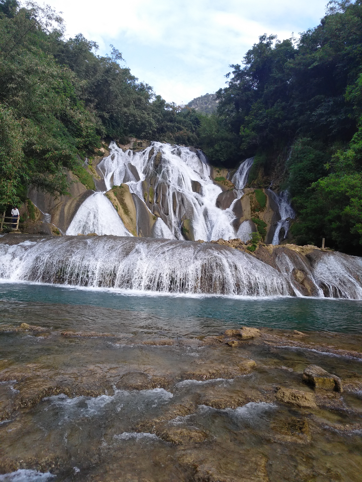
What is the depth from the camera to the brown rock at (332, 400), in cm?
303.7
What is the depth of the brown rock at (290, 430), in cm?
248.0
